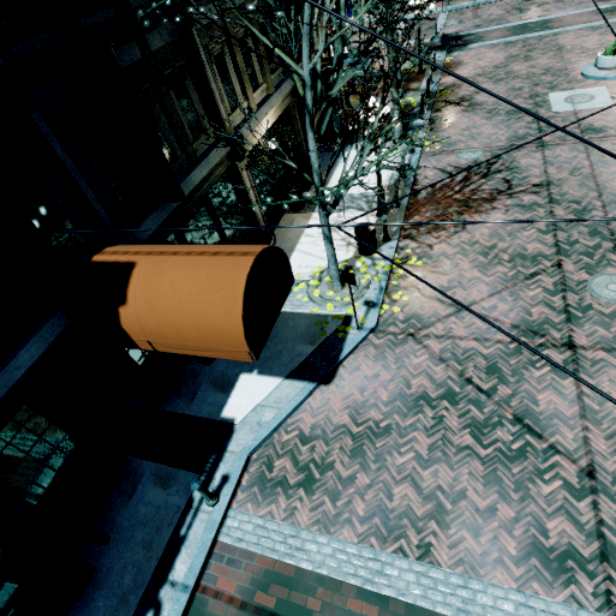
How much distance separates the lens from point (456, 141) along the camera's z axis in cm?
1637

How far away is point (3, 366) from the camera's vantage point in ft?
19.9

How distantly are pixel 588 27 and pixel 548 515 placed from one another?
27.5 meters

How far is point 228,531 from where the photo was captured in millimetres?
7191

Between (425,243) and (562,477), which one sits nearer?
(562,477)

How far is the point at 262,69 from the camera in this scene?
12.9m

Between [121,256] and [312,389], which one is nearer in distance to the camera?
[121,256]

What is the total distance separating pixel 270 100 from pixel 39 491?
1249 centimetres

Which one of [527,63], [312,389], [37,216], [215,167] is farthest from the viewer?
[527,63]

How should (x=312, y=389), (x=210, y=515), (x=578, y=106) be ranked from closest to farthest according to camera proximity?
(x=210, y=515), (x=312, y=389), (x=578, y=106)

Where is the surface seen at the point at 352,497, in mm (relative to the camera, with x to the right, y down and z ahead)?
(852, 3637, 7140)

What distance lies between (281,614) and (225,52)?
13.3 meters

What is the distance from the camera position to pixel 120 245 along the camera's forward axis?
7.39m

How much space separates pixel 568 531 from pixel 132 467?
8.57m

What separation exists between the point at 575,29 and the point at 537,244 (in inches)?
787

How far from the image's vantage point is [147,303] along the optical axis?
241 inches

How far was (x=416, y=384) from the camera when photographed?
8.57 meters

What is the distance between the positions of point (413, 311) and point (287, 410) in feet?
13.9

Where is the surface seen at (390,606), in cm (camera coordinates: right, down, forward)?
(131, 474, 581)

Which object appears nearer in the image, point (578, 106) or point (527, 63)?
point (578, 106)

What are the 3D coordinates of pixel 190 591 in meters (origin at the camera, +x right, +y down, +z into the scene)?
(-2.06, 4.98, 6.46)

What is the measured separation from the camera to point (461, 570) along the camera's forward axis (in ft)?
19.5

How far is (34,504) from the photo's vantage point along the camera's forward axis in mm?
6689
